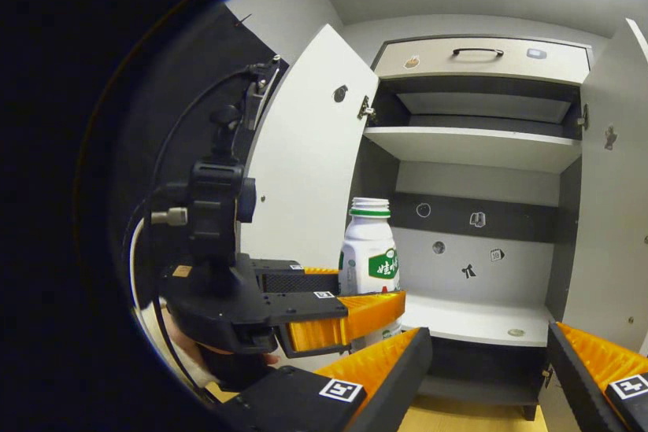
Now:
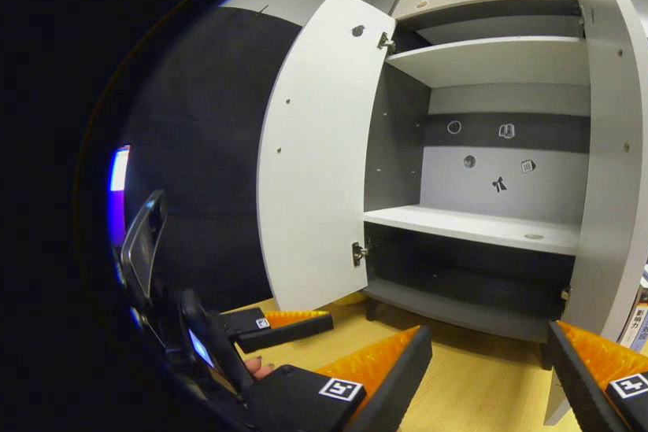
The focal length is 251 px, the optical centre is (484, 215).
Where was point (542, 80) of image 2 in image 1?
[517, 167]
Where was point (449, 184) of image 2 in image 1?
[418, 268]
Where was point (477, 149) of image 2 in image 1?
[447, 236]
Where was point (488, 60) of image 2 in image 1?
[472, 148]
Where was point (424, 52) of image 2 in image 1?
[409, 132]
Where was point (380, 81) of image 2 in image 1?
[357, 161]
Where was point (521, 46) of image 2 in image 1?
[513, 142]
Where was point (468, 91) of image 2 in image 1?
[440, 171]
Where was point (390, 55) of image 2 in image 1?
[369, 127]
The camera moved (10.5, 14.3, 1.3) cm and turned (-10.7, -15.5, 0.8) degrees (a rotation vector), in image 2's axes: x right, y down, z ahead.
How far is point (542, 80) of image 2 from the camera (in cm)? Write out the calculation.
Match in image 1: (517, 167)
Lens distortion: too large to triangulate
Depth by eye ≈ 57.9 cm
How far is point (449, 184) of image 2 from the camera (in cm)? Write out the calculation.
Match in image 1: (418, 268)
Lens distortion: too large to triangulate
Depth by eye ≈ 72.9 cm
